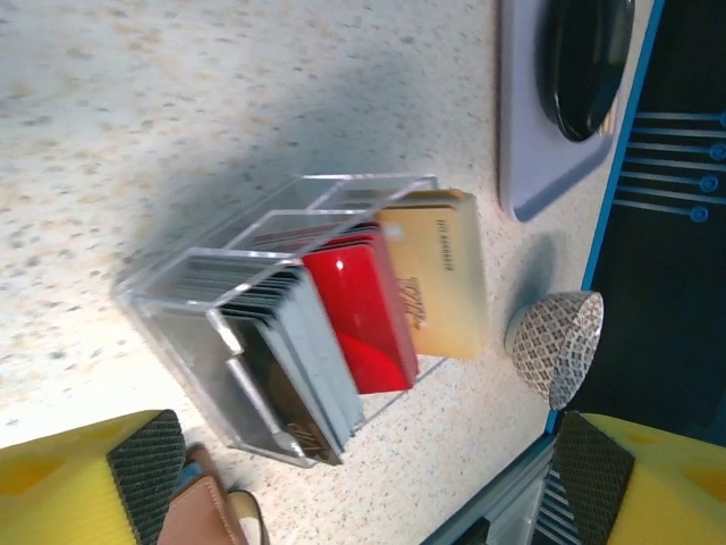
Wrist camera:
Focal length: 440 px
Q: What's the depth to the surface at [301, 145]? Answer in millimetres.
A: Maybe 206 mm.
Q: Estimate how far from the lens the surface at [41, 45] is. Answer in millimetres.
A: Maybe 131 mm.
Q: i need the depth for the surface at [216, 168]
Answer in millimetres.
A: It's about 180 mm away.
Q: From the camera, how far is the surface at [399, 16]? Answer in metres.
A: Close to 0.227 m.
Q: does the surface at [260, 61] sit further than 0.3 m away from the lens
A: No.
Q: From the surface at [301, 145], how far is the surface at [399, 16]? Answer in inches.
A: Just about 3.6 in.
